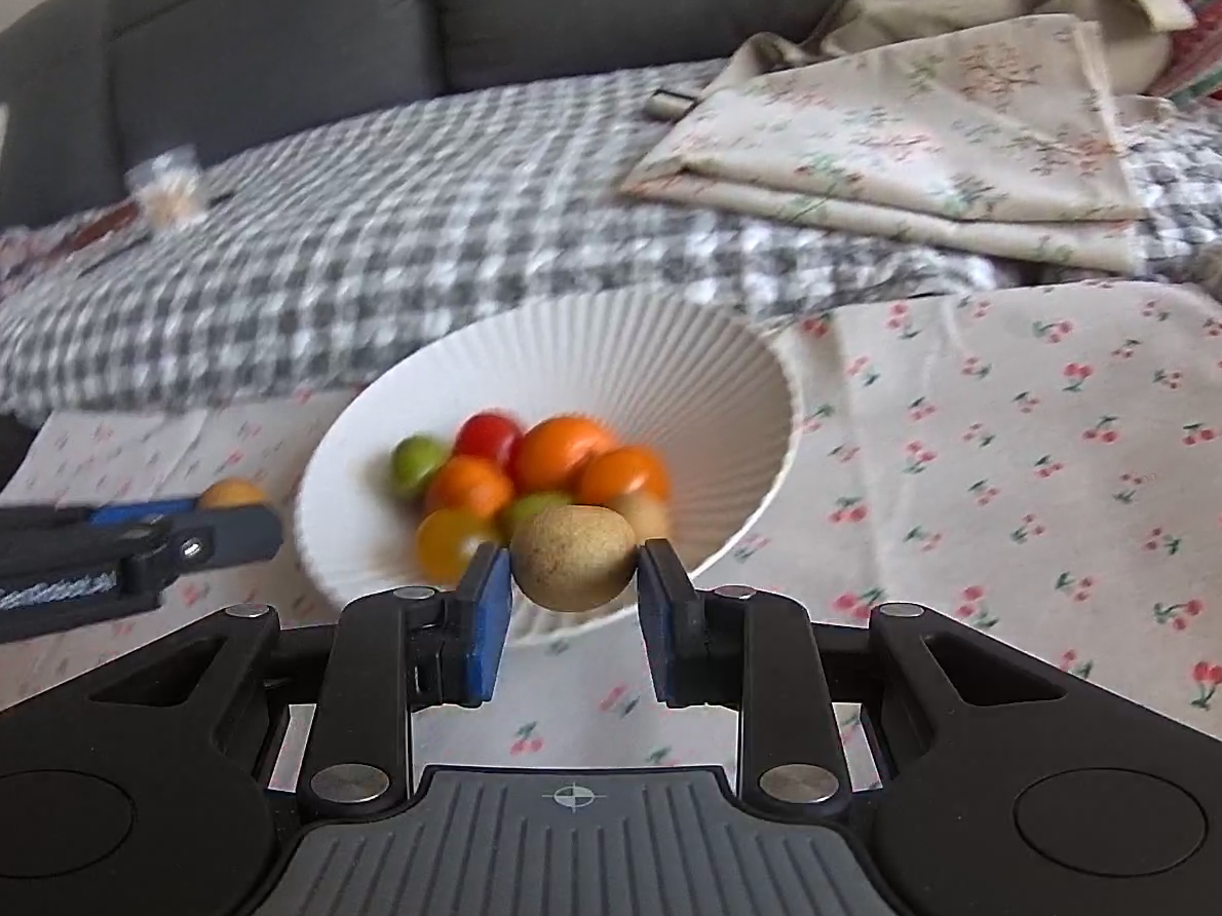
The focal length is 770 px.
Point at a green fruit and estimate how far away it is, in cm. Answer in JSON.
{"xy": [418, 455], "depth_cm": 32.4}
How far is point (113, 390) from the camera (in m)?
0.511
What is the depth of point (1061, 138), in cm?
38.6
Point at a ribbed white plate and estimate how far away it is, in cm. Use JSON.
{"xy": [675, 376], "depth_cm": 35.2}
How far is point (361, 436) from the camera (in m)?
0.356
